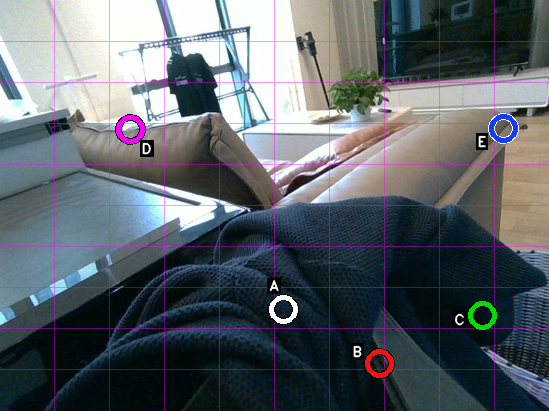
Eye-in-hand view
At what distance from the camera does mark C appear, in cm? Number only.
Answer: 10.2
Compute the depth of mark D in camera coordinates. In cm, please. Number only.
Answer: 90.1
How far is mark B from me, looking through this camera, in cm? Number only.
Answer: 6.0
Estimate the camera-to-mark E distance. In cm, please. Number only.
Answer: 105.0
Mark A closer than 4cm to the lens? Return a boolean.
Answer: False
